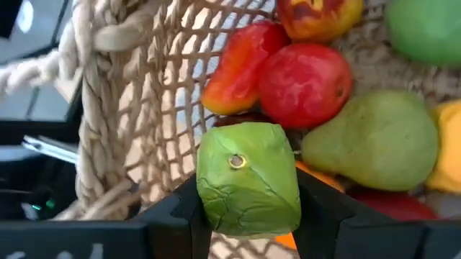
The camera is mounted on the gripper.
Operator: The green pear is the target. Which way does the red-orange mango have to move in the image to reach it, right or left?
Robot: right
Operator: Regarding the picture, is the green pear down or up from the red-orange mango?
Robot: down
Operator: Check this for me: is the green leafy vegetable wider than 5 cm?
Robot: no
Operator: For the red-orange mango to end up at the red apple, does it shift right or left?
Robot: right
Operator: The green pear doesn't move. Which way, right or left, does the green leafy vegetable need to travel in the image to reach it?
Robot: right
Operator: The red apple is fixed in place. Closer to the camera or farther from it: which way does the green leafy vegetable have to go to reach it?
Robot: farther
